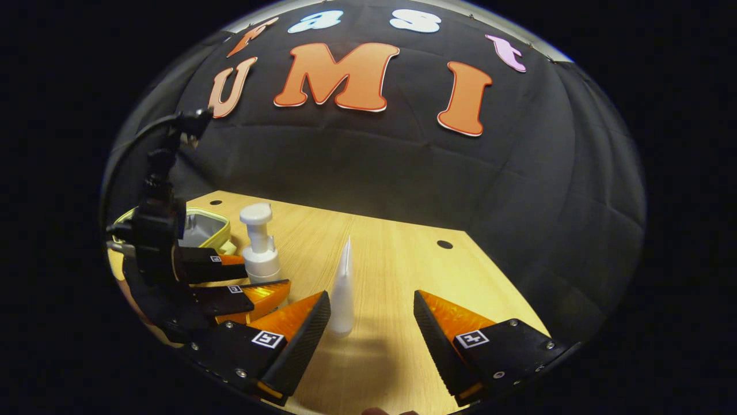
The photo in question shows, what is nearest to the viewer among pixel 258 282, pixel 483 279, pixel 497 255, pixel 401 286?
pixel 258 282

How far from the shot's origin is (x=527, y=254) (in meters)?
0.665

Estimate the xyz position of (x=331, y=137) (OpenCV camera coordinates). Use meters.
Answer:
(-0.122, -0.260, 0.513)

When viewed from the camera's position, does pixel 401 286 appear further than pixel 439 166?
No

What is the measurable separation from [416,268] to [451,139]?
433 mm

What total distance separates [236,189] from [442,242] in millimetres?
839

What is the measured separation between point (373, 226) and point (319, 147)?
33.7 centimetres

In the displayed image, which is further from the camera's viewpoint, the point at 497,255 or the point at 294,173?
the point at 497,255

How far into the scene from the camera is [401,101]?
17.30 inches

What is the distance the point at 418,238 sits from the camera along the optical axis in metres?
0.556

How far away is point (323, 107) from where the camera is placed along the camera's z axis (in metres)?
0.462

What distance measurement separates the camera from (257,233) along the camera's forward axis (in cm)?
16.7

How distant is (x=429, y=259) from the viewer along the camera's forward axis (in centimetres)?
45.0

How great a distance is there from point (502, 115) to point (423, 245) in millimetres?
576

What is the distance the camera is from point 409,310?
10.91 inches

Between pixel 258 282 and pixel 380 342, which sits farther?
pixel 380 342

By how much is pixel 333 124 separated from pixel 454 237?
0.578 metres

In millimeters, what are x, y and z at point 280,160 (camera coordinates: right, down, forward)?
(-315, -205, 564)

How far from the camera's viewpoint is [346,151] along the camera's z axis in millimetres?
536

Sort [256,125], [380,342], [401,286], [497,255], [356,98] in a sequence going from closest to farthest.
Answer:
[380,342] < [401,286] < [356,98] < [256,125] < [497,255]

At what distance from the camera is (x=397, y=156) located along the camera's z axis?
0.532 metres

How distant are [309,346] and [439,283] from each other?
0.346 m

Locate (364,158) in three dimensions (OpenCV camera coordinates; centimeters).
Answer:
(-2.0, -18.7, 54.5)
